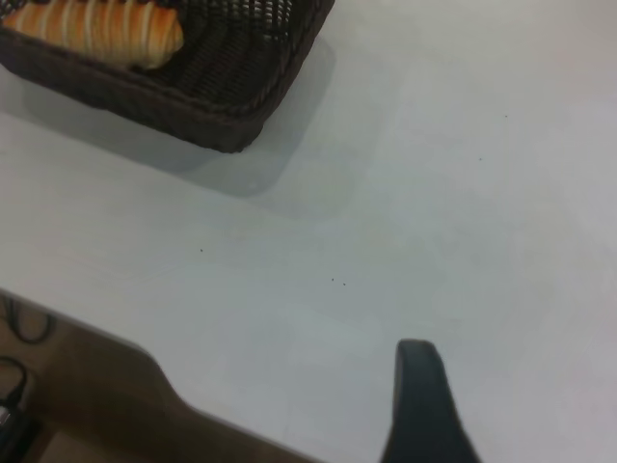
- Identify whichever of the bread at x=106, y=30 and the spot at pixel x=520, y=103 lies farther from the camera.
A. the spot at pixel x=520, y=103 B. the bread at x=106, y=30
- A. the spot at pixel x=520, y=103
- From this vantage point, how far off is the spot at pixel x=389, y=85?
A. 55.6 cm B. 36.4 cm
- A. 55.6 cm
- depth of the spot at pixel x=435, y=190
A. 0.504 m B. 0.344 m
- A. 0.504 m
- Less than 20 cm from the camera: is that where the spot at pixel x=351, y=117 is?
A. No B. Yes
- A. No
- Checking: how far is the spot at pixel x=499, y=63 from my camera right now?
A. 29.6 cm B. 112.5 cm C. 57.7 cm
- C. 57.7 cm
